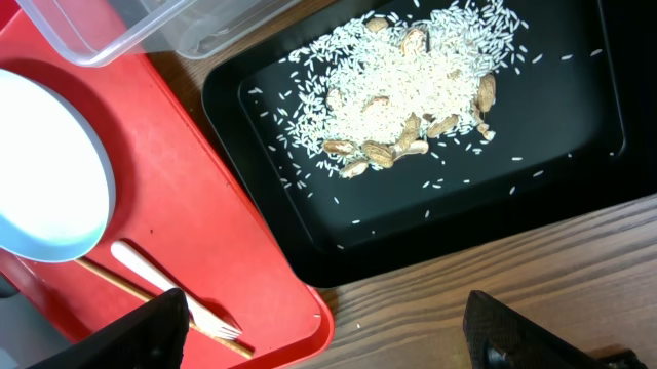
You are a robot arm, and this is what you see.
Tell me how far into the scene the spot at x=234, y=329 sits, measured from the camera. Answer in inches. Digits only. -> 13.7
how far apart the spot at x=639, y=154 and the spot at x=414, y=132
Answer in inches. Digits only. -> 6.1
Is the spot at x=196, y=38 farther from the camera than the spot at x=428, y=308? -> no
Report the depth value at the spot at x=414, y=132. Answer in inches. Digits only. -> 9.6
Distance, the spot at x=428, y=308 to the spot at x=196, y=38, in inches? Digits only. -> 11.8
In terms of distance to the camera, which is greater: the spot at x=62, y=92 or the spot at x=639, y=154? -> spot at x=62, y=92
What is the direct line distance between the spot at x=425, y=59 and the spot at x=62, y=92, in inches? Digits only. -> 11.9
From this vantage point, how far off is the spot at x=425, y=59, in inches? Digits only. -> 9.0
